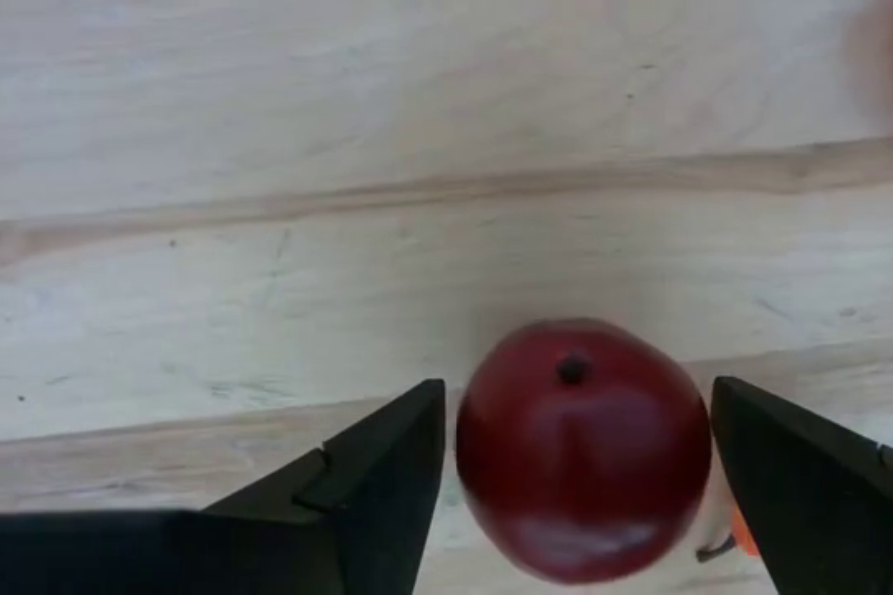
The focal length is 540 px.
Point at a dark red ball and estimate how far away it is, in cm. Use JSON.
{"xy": [584, 447], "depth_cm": 8.7}
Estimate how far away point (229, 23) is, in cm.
10.0
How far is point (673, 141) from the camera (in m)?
0.111
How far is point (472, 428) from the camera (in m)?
0.096
